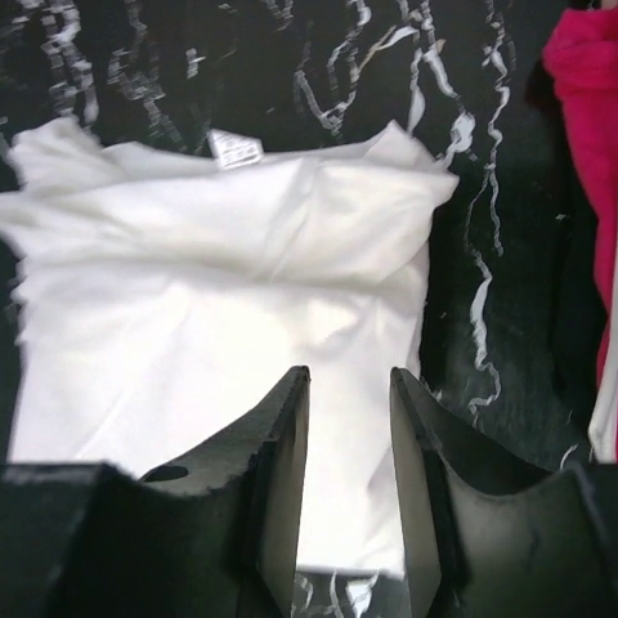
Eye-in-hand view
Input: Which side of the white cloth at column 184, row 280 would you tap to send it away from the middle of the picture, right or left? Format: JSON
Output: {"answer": "right"}
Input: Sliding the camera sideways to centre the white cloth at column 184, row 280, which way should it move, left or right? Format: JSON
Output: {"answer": "left"}
